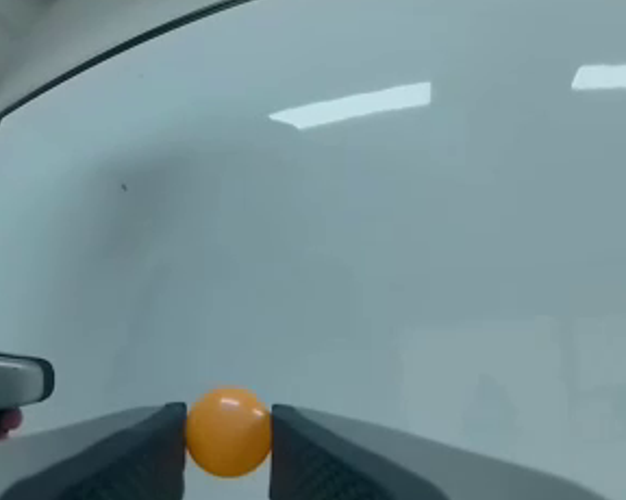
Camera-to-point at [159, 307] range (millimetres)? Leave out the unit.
230
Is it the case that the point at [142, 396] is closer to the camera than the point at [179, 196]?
yes
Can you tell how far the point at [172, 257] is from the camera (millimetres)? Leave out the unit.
243
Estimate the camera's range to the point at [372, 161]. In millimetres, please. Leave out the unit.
242
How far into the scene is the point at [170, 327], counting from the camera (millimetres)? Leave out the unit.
223
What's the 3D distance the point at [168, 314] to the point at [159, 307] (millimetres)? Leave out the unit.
10
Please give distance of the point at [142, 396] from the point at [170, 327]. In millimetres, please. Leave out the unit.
57
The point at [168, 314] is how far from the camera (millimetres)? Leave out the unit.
227
